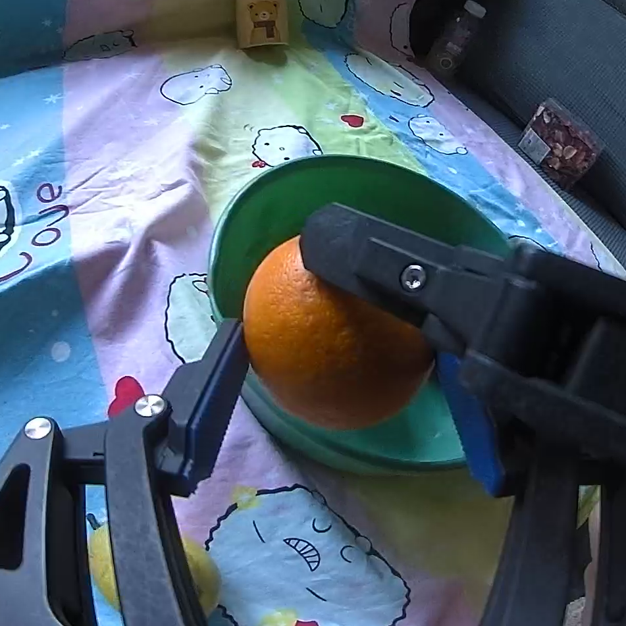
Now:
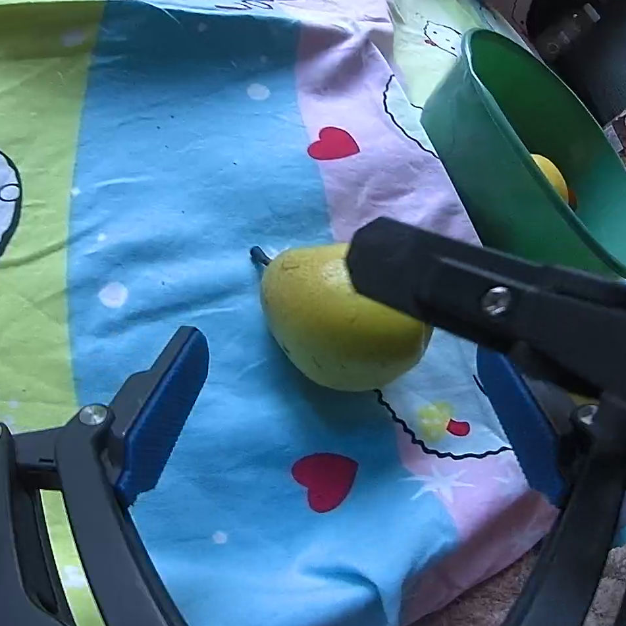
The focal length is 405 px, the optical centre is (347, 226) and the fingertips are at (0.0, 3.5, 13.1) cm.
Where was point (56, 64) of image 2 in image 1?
out of view
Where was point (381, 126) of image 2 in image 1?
[163, 361]
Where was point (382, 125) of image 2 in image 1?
[165, 359]
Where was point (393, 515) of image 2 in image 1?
out of view
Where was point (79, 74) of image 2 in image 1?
out of view
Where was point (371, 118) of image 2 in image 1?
[155, 352]
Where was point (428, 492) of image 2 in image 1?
out of view
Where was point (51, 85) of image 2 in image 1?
out of view
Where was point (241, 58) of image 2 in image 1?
[37, 321]
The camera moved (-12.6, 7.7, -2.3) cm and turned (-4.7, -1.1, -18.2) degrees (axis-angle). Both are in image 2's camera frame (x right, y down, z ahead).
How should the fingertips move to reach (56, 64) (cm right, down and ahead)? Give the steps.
Match in image 1: out of view, so can't triangulate
Estimated depth ≈ 14.8 cm
Right of the camera ≈ -14.2 cm
Down from the camera ≈ -7.9 cm
Offset = (right, down, depth) - fingertips = (-14.2, -7.9, 14.8) - (0.0, 3.5, 13.1) = (-14.2, -11.4, 1.7) cm
Between the fingers? no
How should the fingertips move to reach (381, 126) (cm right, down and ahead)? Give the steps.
Match in image 1: (163, 361)
Lens distortion: too large to triangulate
Estimated depth ≈ 22.2 cm
Right of the camera = (x - centre x) × depth / focal length = (381 - 347) × 22.2 / 405 = 1.9 cm
Down from the camera = (y - centre y) × depth / focal length = (126 - 226) × 22.2 / 405 = -5.5 cm
Offset = (right, down, depth) - fingertips = (1.9, -5.5, 22.2) - (0.0, 3.5, 13.1) = (1.9, -9.0, 9.1) cm
Between the fingers? no
